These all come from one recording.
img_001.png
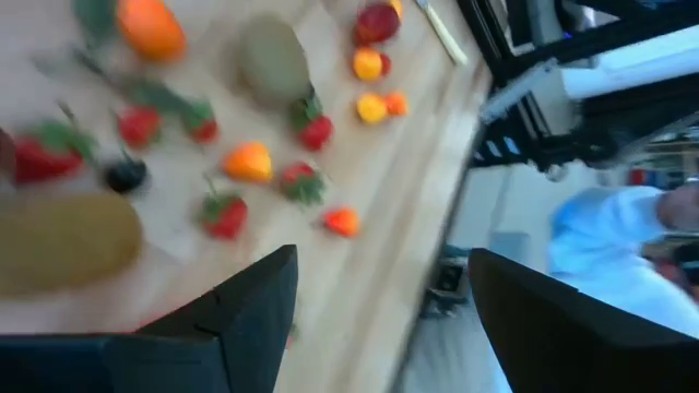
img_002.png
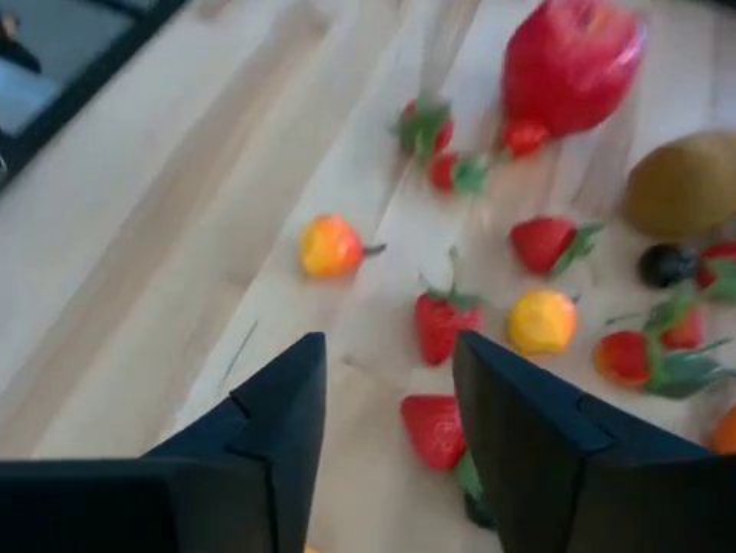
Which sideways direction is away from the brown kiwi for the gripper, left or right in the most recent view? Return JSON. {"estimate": "left"}
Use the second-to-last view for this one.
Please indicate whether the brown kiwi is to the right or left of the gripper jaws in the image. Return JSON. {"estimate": "left"}
